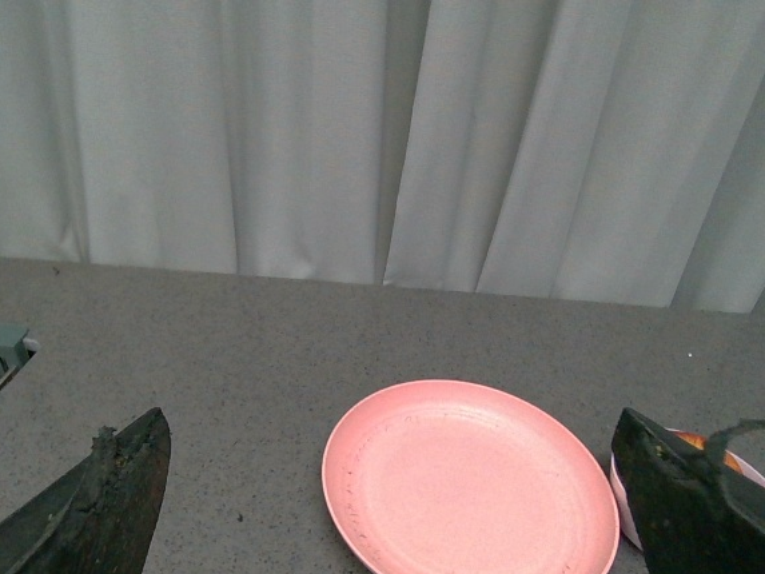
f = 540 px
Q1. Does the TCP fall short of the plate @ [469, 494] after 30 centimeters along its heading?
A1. Nope.

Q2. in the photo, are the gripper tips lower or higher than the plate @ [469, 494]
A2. Higher.

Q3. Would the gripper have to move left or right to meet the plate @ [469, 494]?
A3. right

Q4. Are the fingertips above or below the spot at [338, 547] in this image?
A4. Above.

